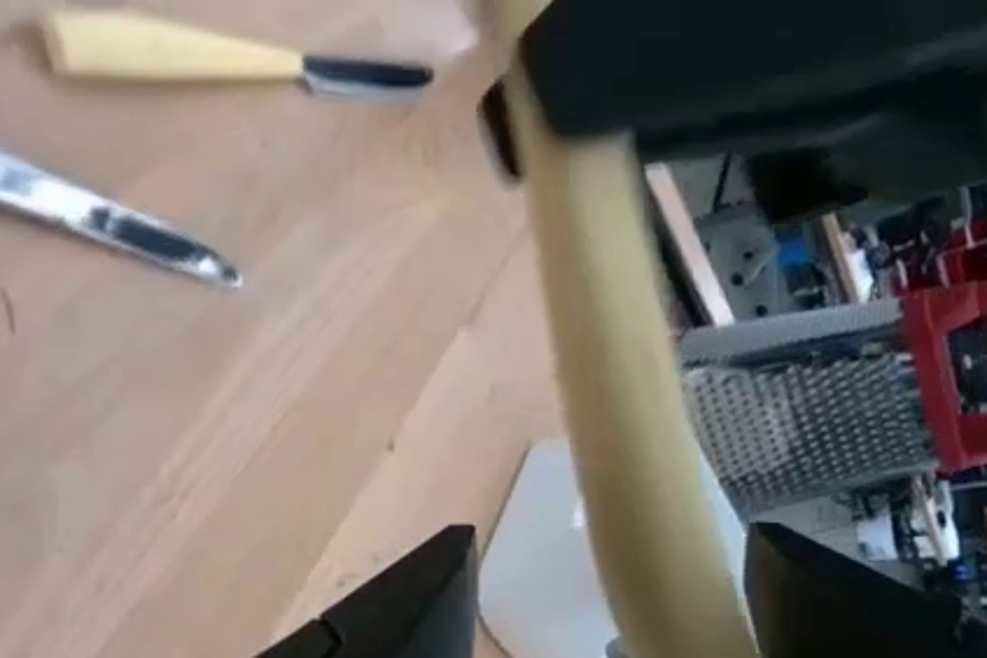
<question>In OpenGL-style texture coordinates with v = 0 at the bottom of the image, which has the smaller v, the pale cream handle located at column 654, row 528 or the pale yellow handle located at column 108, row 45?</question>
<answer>The pale cream handle.</answer>
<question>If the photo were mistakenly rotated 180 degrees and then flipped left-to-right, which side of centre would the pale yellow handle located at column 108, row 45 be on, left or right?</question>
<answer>Left.</answer>
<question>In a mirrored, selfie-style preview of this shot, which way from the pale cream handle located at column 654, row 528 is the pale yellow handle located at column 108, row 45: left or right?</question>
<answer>Right.</answer>
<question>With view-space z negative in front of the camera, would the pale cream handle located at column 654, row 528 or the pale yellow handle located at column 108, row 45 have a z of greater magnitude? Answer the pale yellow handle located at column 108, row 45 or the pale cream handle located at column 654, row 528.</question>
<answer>The pale yellow handle.</answer>
